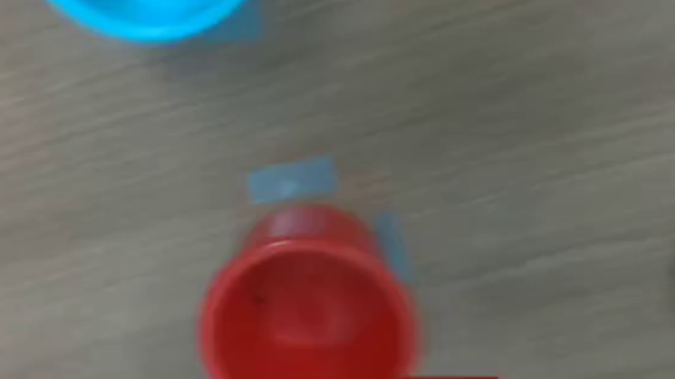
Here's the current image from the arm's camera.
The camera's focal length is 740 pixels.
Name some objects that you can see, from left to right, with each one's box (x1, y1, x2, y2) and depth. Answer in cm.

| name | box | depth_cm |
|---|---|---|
| blue tape | [248, 157, 338, 204] | 36.9 |
| blue tape | [374, 212, 414, 284] | 37.5 |

